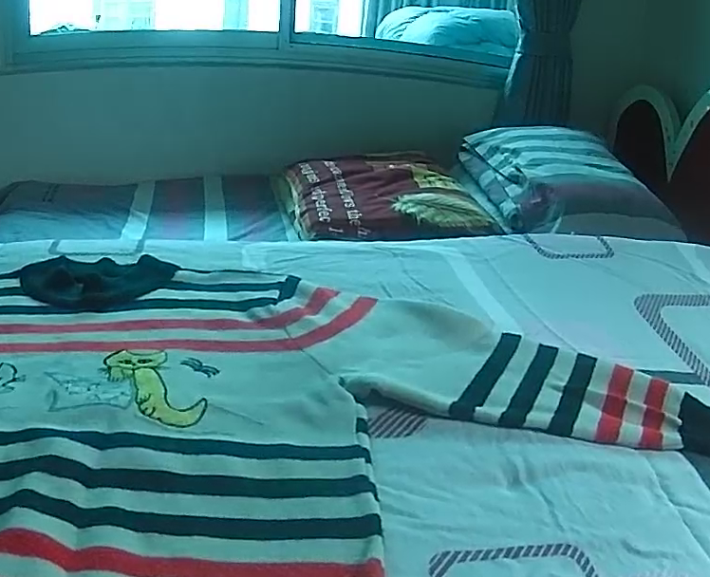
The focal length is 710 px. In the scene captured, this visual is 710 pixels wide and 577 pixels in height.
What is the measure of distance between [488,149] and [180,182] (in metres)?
0.898

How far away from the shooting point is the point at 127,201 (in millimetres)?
1892

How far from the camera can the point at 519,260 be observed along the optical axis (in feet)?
2.690

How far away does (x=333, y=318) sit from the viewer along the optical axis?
2.088 ft

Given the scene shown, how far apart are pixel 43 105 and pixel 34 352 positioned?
65.83 inches

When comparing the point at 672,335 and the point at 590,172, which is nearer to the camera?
the point at 672,335

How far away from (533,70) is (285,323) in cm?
182.0

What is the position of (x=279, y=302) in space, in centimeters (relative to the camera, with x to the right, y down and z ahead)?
(-6.9, 1.3, 65.3)

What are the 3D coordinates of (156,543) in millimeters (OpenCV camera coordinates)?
(-107, 137, 354)

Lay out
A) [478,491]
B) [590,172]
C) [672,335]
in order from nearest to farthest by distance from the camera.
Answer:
[478,491] < [672,335] < [590,172]

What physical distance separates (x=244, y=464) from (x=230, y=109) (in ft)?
5.988

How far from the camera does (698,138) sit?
5.966 feet

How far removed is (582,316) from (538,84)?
5.427 feet

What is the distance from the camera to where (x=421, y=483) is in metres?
0.444

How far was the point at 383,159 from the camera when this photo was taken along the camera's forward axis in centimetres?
196.6

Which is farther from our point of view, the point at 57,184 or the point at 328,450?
the point at 57,184

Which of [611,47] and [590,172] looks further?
[611,47]

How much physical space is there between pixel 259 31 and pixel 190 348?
68.73 inches

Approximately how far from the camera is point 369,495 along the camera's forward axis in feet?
1.347

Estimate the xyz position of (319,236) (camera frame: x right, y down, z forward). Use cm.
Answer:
(-7.5, -11.3, 155.1)

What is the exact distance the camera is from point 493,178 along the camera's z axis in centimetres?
188.3

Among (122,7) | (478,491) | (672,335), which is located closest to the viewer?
(478,491)

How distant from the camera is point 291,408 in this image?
493mm
